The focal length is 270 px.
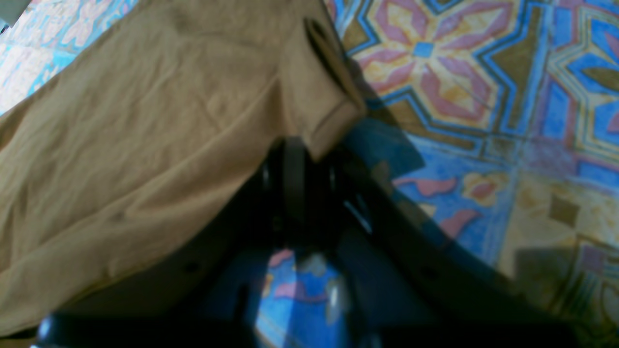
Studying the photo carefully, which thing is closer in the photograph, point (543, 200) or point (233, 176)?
point (543, 200)

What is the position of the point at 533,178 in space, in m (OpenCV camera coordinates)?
(0.086, 0.002, 0.100)

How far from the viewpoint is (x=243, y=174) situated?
0.136 m

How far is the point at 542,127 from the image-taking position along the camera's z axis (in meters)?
0.103

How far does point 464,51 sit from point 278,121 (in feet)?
0.309

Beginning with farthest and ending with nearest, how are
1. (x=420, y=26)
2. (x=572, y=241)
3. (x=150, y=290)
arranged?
(x=420, y=26) > (x=572, y=241) > (x=150, y=290)

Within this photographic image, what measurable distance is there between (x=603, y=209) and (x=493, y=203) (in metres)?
0.033

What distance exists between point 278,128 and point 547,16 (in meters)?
0.129

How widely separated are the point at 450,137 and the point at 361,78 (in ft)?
0.176

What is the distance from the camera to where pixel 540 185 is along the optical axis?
9.8 cm

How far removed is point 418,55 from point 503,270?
0.332 feet

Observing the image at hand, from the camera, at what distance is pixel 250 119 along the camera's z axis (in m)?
0.139

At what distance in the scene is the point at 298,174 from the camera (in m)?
0.088

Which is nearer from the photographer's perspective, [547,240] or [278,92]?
[547,240]

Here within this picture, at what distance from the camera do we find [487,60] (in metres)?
0.118

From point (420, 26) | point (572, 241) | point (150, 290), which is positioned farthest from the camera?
point (420, 26)

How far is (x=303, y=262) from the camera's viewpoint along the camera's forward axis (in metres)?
0.110

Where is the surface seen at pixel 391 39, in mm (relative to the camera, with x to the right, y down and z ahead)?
(44, -70, 138)

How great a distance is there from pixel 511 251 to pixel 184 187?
14.9 cm

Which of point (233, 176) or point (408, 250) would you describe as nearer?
point (408, 250)

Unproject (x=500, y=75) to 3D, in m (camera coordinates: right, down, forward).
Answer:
(0.084, -0.043, 0.114)

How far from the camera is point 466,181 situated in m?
0.108

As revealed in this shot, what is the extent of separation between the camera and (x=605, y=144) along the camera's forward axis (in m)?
0.095
